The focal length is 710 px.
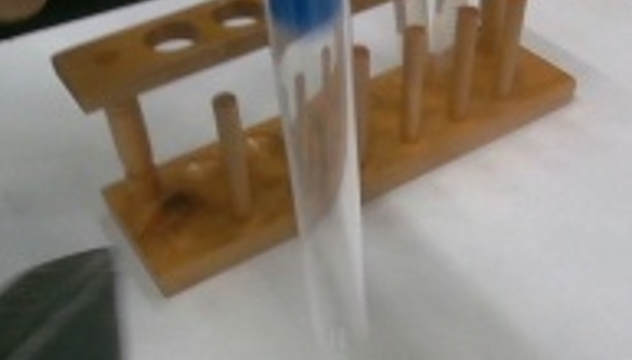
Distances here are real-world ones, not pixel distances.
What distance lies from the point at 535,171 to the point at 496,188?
0.024 metres

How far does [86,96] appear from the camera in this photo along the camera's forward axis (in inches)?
10.53

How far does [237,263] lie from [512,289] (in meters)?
0.117

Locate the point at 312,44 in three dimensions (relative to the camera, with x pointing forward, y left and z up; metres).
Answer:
(0.122, 0.000, 0.022)

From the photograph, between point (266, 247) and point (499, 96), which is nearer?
point (266, 247)

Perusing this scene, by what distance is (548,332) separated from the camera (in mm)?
270

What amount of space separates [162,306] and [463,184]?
0.494 feet

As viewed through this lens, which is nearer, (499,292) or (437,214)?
(499,292)

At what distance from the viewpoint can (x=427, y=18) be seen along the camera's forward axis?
0.347m

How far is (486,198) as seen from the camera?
331 mm

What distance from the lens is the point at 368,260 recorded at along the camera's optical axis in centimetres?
30.6

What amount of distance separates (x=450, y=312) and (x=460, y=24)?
0.426 feet

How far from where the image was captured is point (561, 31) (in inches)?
17.51

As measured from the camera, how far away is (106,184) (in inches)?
14.13

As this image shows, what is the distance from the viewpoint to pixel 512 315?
0.277 meters

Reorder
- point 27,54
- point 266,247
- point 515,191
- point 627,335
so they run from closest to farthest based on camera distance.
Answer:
point 627,335 < point 266,247 < point 515,191 < point 27,54

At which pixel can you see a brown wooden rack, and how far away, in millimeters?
(253,240), 307 millimeters

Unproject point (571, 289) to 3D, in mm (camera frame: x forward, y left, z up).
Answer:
(285, -105, -45)
